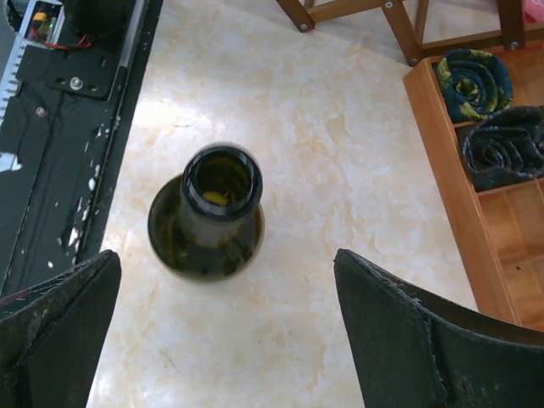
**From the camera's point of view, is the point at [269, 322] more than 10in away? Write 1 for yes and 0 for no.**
1

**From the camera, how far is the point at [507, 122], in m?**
0.441m

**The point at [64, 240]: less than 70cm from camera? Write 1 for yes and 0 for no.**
1

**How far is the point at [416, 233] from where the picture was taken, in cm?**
46.4cm

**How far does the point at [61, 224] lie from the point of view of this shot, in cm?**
37.3cm

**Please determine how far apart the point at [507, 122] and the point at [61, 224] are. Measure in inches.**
20.0in

